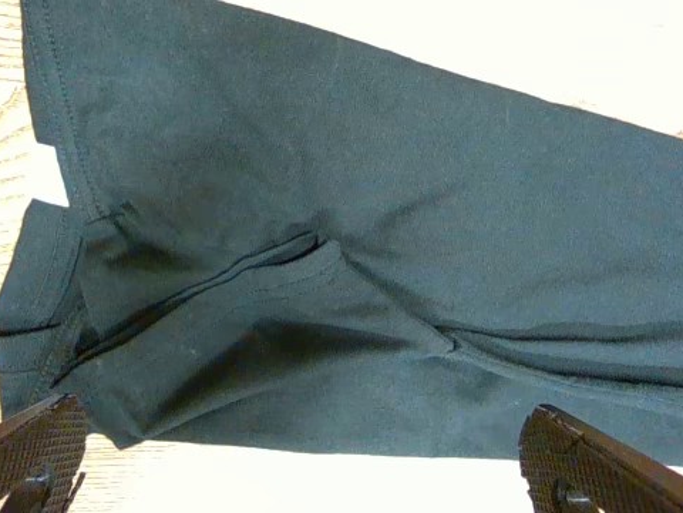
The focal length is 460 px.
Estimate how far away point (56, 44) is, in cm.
21.9
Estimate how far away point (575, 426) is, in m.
0.079
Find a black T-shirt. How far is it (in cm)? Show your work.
Location: (376, 251)
Edges: (370, 452), (383, 51)
Apparent span = sqrt((383 - 370)^2 + (452 - 51)^2) = 401 px
True span ≈ 21.6 cm
Distance = focal length * true span / apparent span = 460 * 21.6 / 401 = 24.8 cm
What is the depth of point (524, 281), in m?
0.252
